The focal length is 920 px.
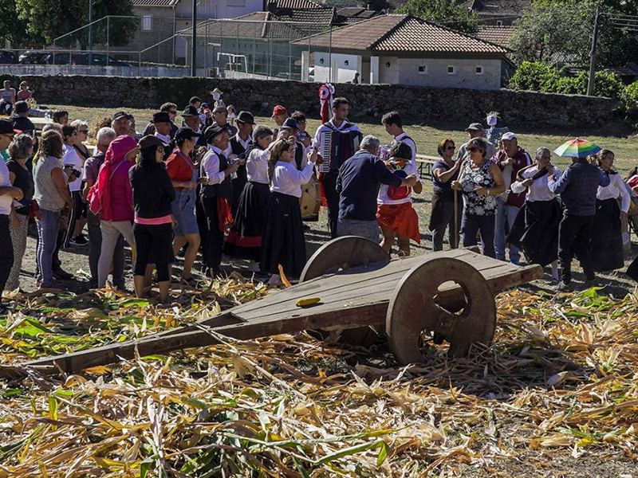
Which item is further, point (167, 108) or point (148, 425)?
point (167, 108)

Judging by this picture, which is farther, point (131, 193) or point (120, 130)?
point (120, 130)

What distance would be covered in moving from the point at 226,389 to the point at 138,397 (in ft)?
1.93

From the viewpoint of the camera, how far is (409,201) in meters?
10.8

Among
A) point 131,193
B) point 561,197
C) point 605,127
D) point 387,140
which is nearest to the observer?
point 131,193

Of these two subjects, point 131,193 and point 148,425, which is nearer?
point 148,425

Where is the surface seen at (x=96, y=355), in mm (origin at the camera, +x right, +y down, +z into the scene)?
(-1468, 772, 6078)

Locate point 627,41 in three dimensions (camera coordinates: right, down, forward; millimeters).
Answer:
(18572, -11941, 55406)

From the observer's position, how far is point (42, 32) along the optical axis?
57469 mm

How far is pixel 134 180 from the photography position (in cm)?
864

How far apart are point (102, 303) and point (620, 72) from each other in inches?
1968

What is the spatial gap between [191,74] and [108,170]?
3029cm

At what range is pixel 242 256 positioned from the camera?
35.7ft

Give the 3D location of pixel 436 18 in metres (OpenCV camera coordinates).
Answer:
(8.63, -16.19, 67.50)

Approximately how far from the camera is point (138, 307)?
27.9 ft

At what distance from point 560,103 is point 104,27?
2430 cm

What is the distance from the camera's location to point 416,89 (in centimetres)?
3650

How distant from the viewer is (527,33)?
192ft

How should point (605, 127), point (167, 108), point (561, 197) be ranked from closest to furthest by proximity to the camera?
point (561, 197) → point (167, 108) → point (605, 127)

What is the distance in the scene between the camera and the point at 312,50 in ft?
147

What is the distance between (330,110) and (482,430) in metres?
8.47

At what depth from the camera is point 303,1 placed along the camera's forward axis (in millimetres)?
78438

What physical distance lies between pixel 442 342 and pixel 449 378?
3.24 feet
